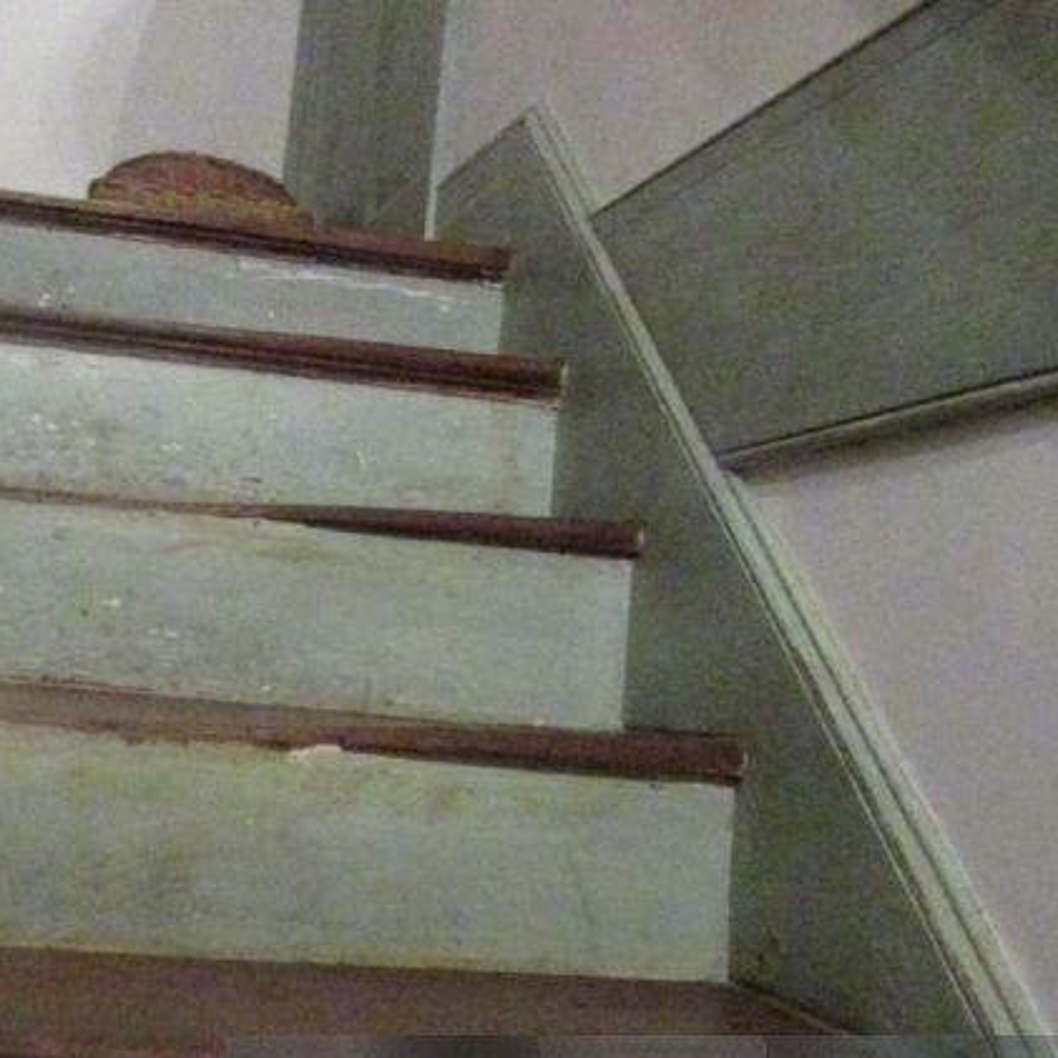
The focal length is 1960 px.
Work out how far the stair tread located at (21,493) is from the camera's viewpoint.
1.48 meters
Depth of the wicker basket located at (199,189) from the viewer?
2.51 meters
